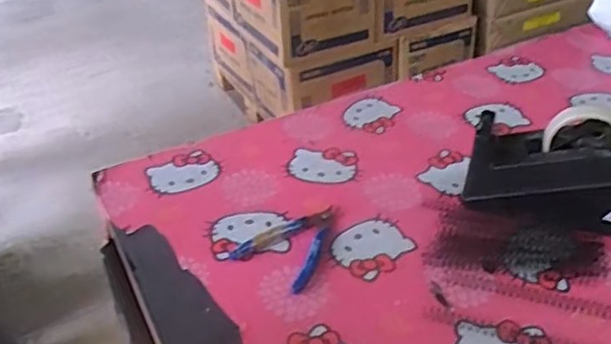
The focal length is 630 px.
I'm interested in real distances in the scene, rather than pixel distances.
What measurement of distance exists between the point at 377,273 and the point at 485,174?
0.516ft

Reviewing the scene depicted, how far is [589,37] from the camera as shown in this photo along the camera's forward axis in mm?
1026

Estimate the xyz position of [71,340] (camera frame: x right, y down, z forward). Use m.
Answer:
(-0.601, 0.432, 1.736)

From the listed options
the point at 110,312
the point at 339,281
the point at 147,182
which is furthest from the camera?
the point at 110,312

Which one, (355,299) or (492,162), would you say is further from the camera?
(492,162)

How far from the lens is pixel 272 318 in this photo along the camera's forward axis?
1.885 feet

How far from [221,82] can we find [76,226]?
1063 millimetres

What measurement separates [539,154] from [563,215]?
0.068 metres

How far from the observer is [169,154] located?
0.800m

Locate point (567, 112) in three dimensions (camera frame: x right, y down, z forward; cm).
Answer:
(26.7, -6.0, 62.4)

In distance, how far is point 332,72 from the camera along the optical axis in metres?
2.224

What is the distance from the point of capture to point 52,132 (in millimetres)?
2686

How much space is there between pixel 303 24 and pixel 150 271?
151.5cm

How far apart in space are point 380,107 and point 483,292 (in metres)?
0.358

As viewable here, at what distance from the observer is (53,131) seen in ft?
8.803

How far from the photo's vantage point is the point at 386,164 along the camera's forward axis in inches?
29.94

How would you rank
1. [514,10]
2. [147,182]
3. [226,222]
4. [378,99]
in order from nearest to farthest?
[226,222]
[147,182]
[378,99]
[514,10]

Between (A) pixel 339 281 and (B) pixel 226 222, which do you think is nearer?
(A) pixel 339 281

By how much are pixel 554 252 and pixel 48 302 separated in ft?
5.468

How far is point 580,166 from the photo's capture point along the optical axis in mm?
614

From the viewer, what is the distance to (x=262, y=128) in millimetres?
843

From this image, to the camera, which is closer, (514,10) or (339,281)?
(339,281)

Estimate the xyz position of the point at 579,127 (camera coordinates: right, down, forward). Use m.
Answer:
(0.277, -0.045, 0.619)
